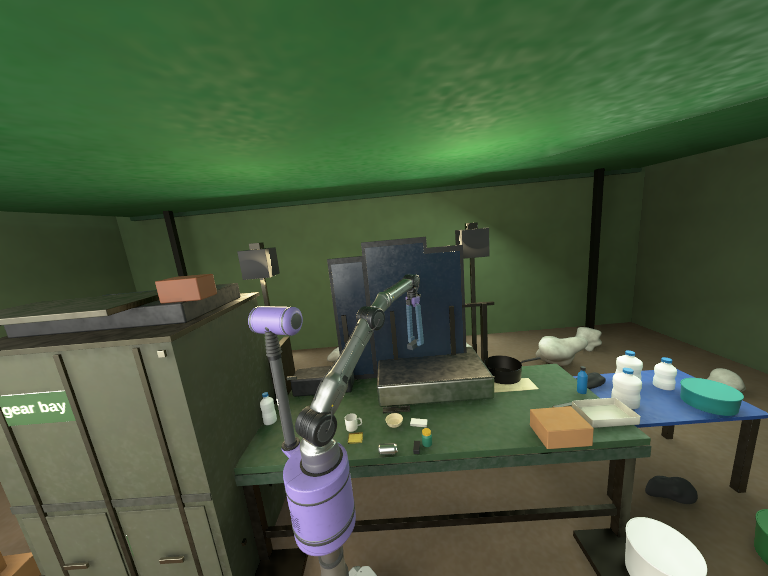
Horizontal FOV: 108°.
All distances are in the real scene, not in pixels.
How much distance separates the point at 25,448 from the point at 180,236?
15.552 ft

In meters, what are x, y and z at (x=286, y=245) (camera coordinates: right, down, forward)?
(-1.889, -0.823, 5.456)

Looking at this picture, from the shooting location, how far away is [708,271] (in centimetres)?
424.9

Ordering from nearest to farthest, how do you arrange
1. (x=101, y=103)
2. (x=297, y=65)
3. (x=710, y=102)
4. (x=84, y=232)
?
(x=297, y=65)
(x=101, y=103)
(x=710, y=102)
(x=84, y=232)

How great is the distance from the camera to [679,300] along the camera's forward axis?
471.6 centimetres

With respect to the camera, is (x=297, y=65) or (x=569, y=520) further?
(x=569, y=520)

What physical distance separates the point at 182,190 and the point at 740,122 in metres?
5.658

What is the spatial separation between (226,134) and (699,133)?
4.353 m

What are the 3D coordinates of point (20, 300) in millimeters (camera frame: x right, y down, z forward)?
(-5018, 173, 3888)

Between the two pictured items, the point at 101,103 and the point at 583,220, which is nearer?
the point at 101,103

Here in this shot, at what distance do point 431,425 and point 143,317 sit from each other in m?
1.951

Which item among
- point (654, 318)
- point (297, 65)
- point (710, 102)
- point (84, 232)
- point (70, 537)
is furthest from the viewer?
point (654, 318)

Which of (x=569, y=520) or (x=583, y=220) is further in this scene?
(x=583, y=220)

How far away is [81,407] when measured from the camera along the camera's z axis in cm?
149.4

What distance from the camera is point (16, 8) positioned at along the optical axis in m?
0.739

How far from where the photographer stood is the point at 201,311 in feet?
5.654

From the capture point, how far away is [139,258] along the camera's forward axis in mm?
5531

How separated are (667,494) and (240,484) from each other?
3196 mm

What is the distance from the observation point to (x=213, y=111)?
141.0cm

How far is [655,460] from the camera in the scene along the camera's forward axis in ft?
8.482

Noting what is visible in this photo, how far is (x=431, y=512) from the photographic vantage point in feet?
7.568

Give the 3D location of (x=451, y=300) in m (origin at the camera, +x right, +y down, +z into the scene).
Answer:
(0.621, 0.115, 2.592)

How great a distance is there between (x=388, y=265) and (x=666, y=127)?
276.1 cm
